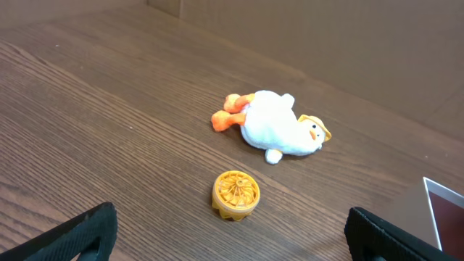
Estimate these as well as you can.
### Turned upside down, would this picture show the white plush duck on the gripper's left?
Yes.

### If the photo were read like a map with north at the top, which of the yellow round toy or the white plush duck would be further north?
The white plush duck.

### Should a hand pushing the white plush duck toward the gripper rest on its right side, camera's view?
Yes.

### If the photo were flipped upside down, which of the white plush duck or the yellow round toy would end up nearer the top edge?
The yellow round toy.

